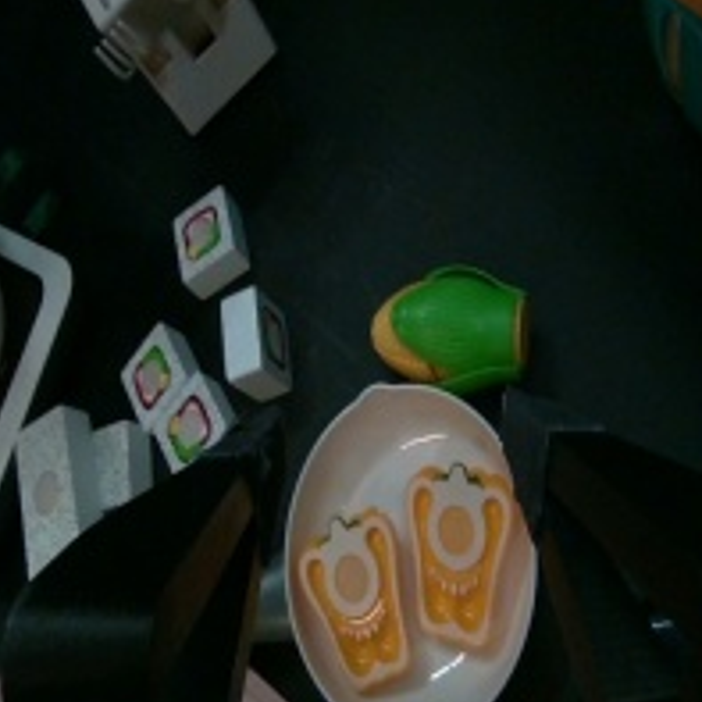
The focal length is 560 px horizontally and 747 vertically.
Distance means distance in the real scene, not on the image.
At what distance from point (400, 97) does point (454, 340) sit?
13.4 centimetres

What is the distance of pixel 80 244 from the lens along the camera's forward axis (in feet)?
1.334

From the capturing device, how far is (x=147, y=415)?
32.8cm

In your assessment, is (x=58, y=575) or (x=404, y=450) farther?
(x=404, y=450)

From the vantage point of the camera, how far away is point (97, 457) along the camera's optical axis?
1.091 feet

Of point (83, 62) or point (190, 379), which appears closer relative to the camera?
point (190, 379)

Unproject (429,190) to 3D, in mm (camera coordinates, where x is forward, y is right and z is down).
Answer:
(311, 44, -67)

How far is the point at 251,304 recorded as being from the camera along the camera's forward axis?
299mm

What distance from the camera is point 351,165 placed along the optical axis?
1.099 ft

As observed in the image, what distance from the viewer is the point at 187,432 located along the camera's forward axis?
1.024 ft

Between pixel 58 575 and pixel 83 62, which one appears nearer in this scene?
pixel 58 575

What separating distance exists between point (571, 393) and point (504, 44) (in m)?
0.159

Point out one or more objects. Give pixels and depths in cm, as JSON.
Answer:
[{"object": "white plate", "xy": [404, 564], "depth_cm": 24.9}]

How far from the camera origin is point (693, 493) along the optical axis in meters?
0.088

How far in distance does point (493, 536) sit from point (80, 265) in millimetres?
320

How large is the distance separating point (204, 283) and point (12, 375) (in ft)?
0.458

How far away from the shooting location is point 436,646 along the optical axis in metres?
0.237

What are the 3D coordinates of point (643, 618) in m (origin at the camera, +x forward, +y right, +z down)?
(0.107, 0.058, 0.039)
